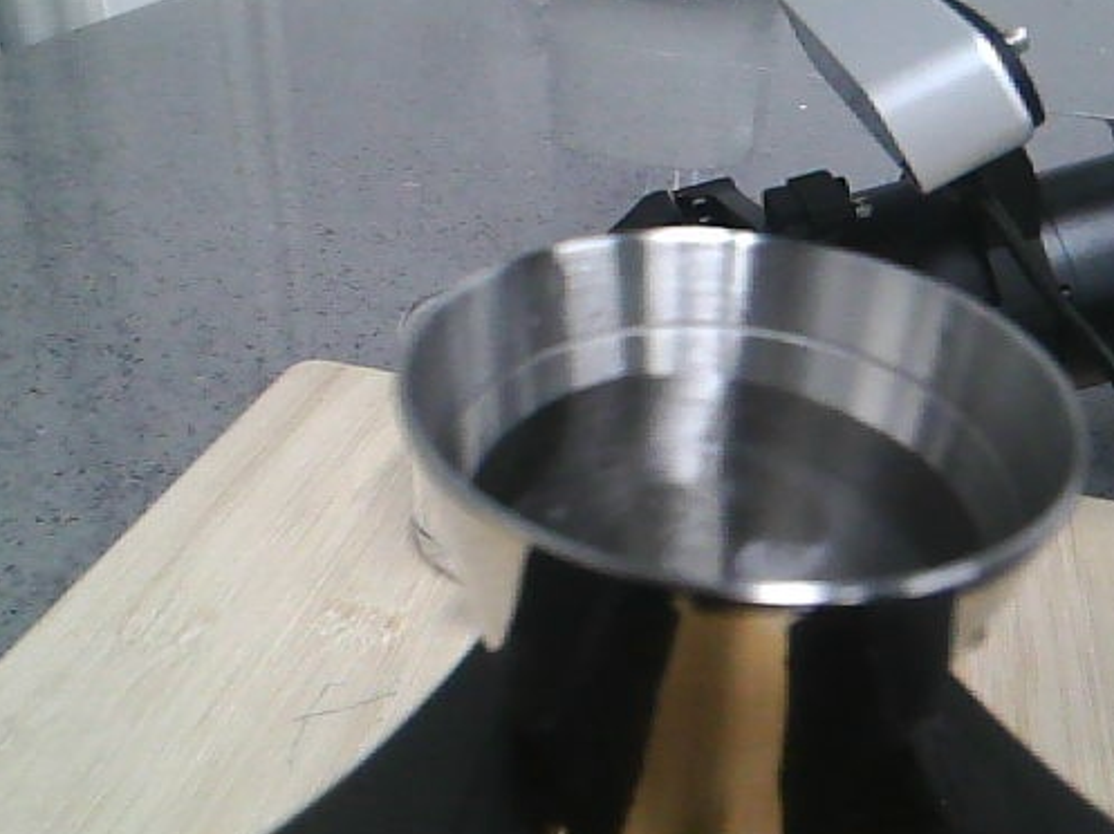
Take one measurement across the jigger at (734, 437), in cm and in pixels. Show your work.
True size ~ 4.5 cm
Endpoints: (652, 231), (873, 782)
Size in the image = sqrt((873 - 652)**2 + (782 - 231)**2) = 594 px
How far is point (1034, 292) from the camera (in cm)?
25.4
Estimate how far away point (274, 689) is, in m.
0.23
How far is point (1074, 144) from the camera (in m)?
0.67
